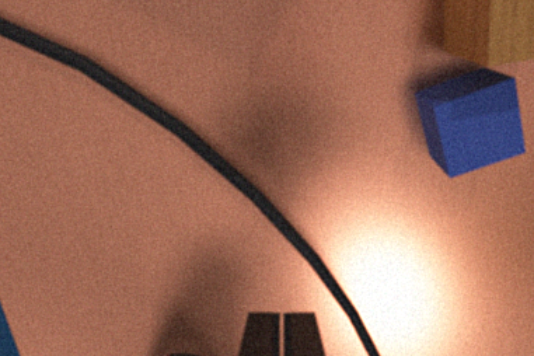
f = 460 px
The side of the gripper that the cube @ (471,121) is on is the right.
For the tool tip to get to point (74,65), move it 8 centimeters to the left, 9 centimeters up and 5 centimeters forward.
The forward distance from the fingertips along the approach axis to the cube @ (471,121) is 2 centimeters.
